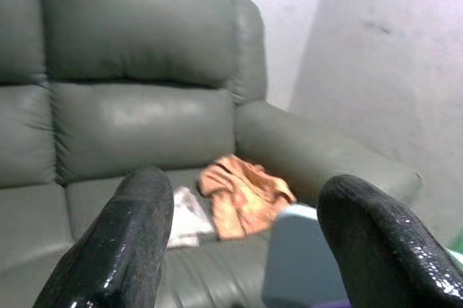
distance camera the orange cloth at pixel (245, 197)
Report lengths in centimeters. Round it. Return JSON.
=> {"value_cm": 87}
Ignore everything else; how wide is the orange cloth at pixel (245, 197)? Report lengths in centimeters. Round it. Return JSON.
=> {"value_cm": 20}
